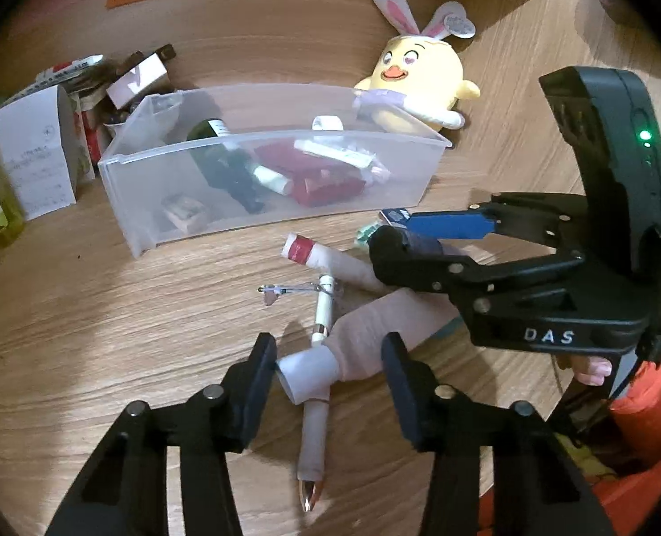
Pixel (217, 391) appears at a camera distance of 2.9 inches.
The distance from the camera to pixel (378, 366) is 4.8 inches.
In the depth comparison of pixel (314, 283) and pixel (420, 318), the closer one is pixel (420, 318).
